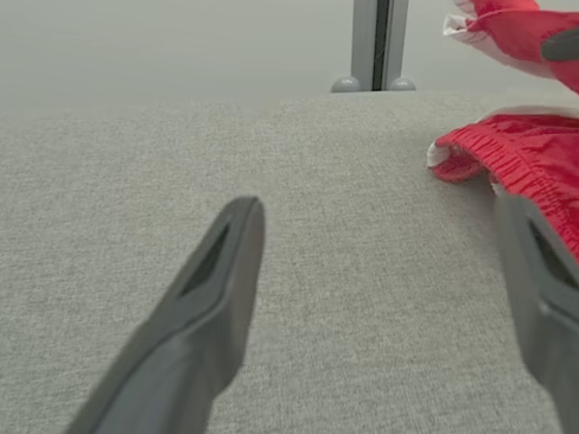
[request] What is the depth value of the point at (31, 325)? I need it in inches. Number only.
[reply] 9.8
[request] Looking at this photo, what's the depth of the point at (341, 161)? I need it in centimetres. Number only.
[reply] 34.2
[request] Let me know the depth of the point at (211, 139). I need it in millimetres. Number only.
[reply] 376
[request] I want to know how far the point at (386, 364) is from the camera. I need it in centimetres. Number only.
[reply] 22.2
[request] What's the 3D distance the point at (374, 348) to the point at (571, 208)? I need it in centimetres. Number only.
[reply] 10.6
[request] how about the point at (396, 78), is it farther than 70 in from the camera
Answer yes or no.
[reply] no
